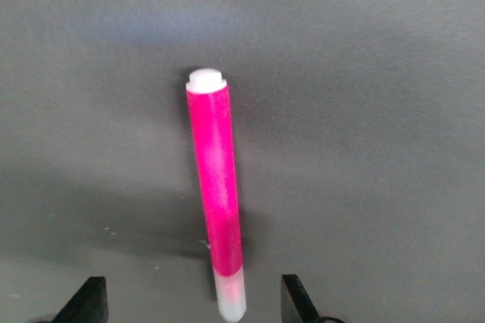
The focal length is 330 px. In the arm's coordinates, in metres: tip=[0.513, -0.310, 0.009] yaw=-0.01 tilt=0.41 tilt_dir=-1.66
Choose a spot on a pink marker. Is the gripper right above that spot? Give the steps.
Pink marker: pixel (217, 189)
Going straight down, the gripper lands at: (198, 269)
Offset right in the picture ≈ 0.011 m
Offset up in the picture ≈ 0.058 m
Picture right, in the arm's axes = (cos(yaw), sin(yaw)) = (cos(-0.01), sin(-0.01)) = (1.000, -0.010)
Picture up, in the arm's axes = (-sin(yaw), cos(yaw)) = (0.010, 1.000)
Move = offset right × picture right + offset up × picture up = 0.011 × (1.000, -0.010) + 0.058 × (0.010, 1.000) = (0.012, 0.058) m
New position = tip + move = (0.513, -0.310) + (0.012, 0.058) = (0.525, -0.252) m
Length of the move = √(0.012² + 0.058²) = 0.059 m
Lined up (within 0.02 m)? 0.059 ≥ 0.02, so no
